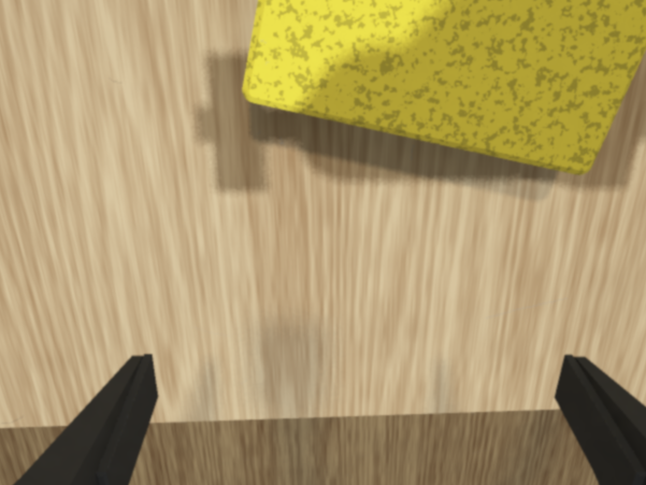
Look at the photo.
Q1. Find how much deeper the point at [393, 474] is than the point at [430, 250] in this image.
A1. about 1051 mm

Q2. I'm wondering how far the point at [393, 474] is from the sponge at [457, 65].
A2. about 1239 mm

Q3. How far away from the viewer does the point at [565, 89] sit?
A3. about 166 mm

